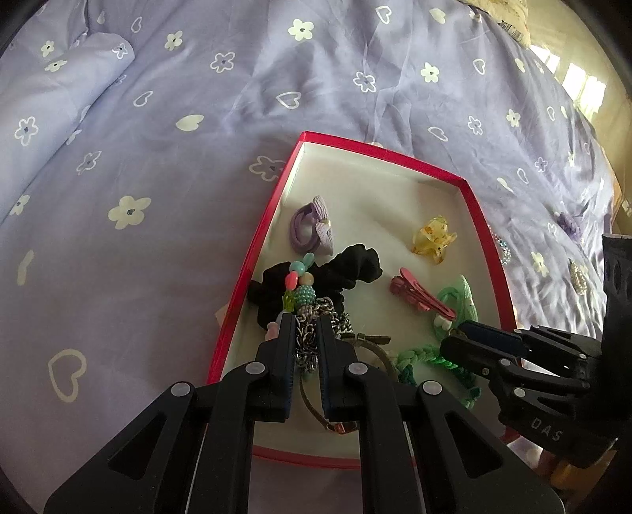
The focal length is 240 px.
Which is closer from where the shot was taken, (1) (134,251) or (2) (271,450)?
(2) (271,450)

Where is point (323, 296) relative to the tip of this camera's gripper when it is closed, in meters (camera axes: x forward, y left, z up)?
(0.016, -0.011, 0.013)

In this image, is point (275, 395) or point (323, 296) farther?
point (323, 296)

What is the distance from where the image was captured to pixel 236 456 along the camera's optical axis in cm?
4.2

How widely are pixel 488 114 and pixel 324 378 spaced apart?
1.890 ft

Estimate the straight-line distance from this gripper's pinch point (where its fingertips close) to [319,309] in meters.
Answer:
0.012

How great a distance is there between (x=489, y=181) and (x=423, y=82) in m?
0.216

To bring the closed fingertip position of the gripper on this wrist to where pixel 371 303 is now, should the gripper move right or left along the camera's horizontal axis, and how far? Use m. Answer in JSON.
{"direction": "right", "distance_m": 0.047}

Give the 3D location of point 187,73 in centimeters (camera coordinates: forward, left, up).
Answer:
(27.9, 19.4, 30.7)

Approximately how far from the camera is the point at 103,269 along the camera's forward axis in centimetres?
14.1

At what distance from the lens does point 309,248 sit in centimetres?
17.8

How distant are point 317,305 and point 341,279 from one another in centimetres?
2.2

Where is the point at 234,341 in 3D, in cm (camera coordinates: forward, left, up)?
(13.0, 4.0, -4.7)

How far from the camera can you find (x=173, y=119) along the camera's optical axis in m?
0.252

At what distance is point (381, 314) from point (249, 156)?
0.656 ft

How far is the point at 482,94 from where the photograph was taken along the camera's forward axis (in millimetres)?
316

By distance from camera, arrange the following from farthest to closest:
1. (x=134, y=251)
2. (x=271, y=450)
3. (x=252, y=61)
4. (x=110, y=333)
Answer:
(x=252, y=61) > (x=134, y=251) > (x=110, y=333) > (x=271, y=450)

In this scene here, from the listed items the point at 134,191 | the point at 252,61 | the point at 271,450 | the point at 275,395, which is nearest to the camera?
the point at 275,395

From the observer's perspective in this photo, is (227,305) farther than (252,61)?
No

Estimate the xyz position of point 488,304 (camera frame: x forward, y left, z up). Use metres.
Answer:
(0.170, -0.163, -0.039)

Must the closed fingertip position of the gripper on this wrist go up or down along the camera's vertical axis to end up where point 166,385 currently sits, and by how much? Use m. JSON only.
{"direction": "down", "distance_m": 0.039}

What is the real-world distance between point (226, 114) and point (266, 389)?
324mm

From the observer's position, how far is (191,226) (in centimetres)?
17.9

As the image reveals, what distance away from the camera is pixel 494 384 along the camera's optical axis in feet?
0.304

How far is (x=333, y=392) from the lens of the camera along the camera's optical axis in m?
0.070

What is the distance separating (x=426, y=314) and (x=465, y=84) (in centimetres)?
47.9

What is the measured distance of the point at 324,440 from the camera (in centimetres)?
10.9
